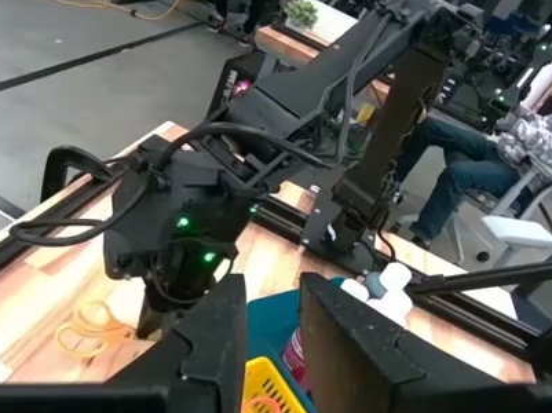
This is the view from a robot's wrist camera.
Seen from my wrist camera, is the orange-handled scissors at [91, 331] above or below my line, and how far?
(a) down 0.224m (b) up 0.224m
a
How far does the hand have to reach forward to get level with the orange-handled scissors at [91, 331]?
(a) 0.531m (b) 0.313m
b
Compute the lateral displacement of the orange-handled scissors at [91, 331] from the center of the fingertips.
(a) left 0.168m (b) right 0.168m
a
